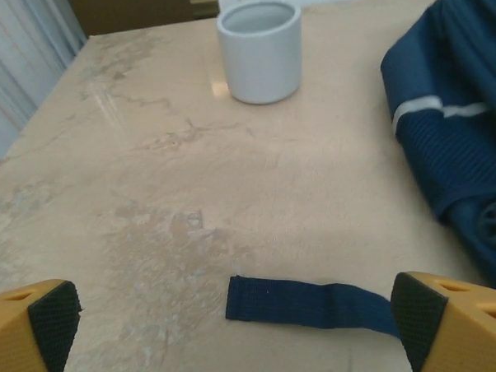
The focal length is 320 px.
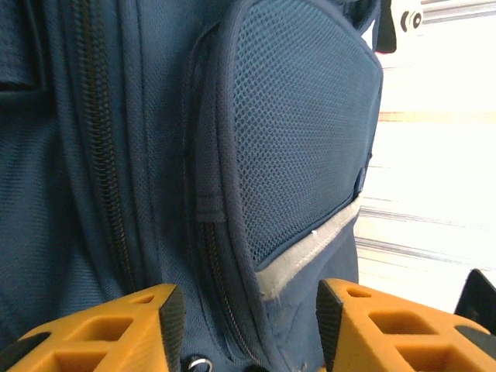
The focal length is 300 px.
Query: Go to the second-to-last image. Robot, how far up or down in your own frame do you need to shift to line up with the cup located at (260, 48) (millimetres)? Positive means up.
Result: 48
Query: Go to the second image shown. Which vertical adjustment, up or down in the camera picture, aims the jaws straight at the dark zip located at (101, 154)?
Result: up
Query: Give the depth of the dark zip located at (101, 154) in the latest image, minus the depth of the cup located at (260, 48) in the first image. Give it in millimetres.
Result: -183
